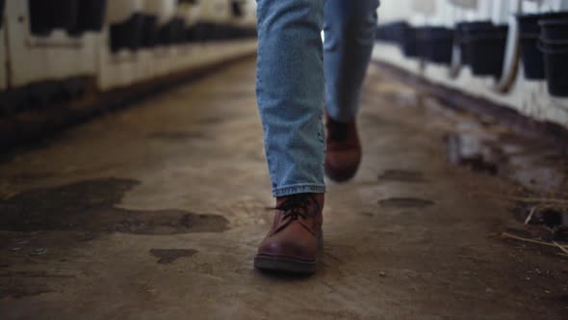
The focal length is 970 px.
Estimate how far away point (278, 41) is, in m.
1.945
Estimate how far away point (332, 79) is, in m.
2.598
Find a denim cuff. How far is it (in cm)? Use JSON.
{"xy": [298, 190], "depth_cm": 195.9}
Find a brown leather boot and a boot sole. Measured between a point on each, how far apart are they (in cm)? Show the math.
Brown leather boot: pixel (293, 235), depth: about 193.7 cm
Boot sole: pixel (288, 262), depth: about 189.6 cm
Offset in the image plane: about 5.0 cm
Depth offset = 193.7 - 189.6 = 4.1 cm
Total distance = sqrt(offset in the image plane^2 + depth offset^2) = sqrt(5.0^2 + 4.1^2) = 6.5 cm
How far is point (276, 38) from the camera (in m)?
1.945
